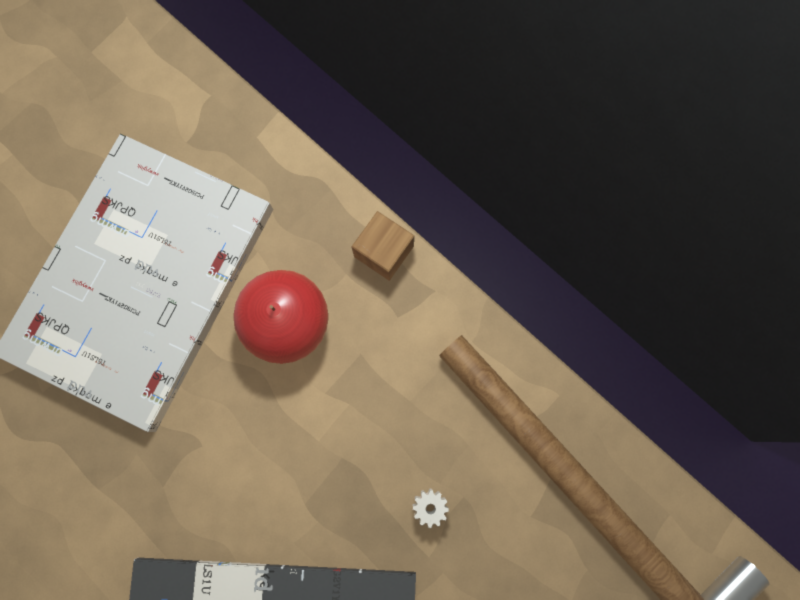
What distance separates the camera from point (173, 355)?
1.862 ft

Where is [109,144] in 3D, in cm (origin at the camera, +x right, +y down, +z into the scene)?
(-25.1, -13.4, 62.1)

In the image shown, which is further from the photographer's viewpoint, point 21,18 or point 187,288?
point 21,18

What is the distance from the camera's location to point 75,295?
577 millimetres

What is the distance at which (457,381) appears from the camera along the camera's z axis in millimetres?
582

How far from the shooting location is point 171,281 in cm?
57.9

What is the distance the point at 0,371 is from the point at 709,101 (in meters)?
0.73

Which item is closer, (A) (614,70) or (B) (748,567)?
(B) (748,567)

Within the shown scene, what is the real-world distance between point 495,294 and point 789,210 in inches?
30.59

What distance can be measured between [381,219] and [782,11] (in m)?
0.39

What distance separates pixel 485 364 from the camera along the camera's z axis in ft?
1.85

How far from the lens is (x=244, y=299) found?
1.757 feet

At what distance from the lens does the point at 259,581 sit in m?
0.55

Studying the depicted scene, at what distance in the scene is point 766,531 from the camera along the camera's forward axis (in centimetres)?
145.3

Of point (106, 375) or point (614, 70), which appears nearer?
point (106, 375)

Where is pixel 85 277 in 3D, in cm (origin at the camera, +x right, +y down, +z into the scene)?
(-25.3, -1.8, 58.0)

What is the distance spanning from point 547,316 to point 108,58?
109.6 cm
